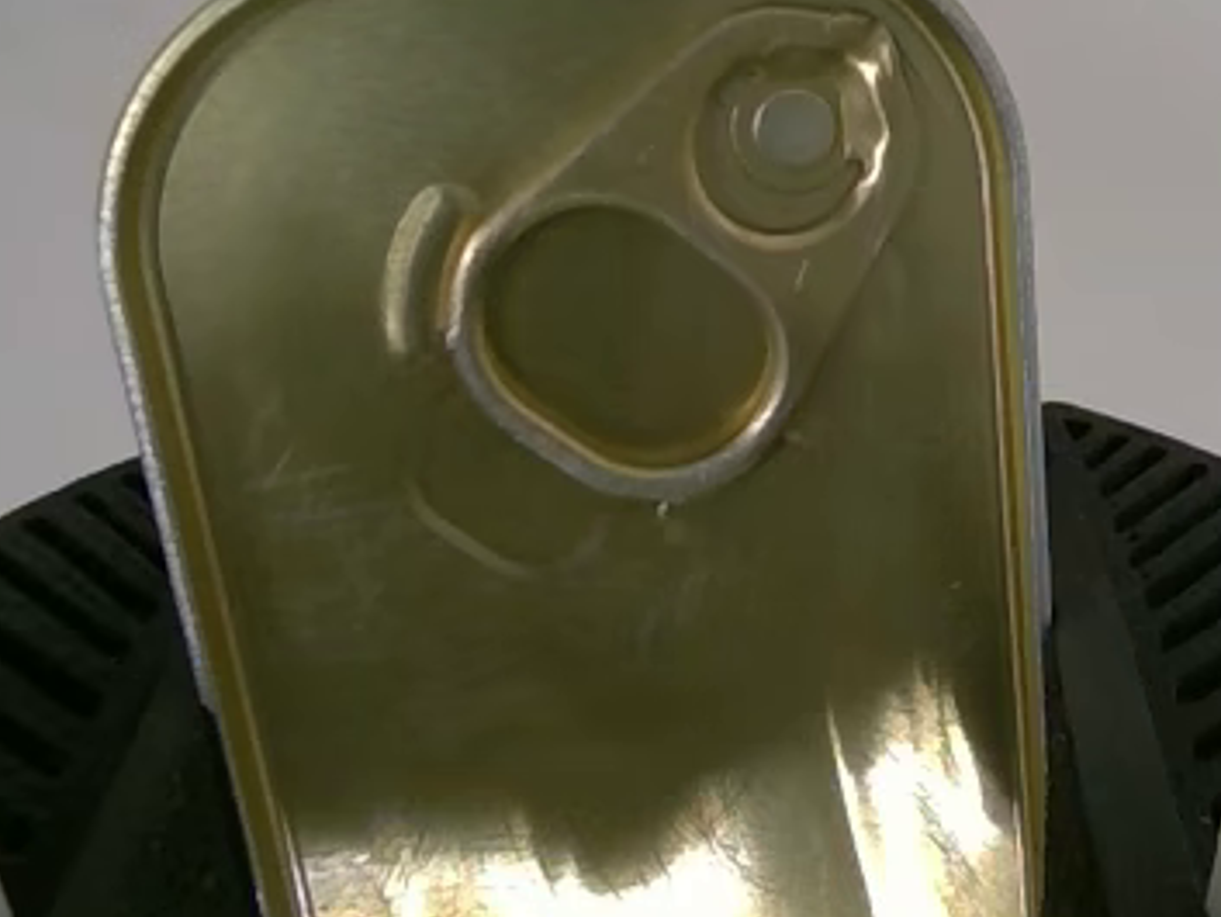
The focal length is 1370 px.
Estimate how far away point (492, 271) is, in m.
0.084
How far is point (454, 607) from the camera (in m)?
0.086
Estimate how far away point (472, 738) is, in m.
0.087
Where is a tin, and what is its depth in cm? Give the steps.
Position in the image: (603, 562)
Opposite edges: (178, 584), (1041, 536)
Apparent size = sqrt((1041 - 178)^2 + (584 - 536)^2) = 864 px
Actual size: about 5.5 cm
Depth = focal length * actual size / apparent size = 1370 * 5.5 / 864 = 8.7 cm
